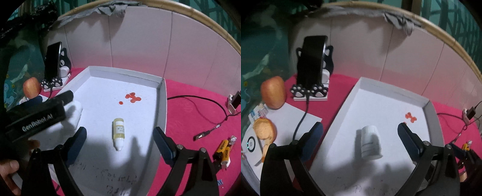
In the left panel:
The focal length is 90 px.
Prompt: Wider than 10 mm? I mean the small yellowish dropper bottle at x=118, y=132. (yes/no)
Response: Yes.

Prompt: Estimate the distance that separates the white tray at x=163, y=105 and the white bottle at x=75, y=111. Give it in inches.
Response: Just about 7 in.

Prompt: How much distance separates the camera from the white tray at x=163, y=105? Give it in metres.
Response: Around 0.19 m.

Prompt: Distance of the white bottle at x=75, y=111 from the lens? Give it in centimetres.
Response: Close to 17 cm.

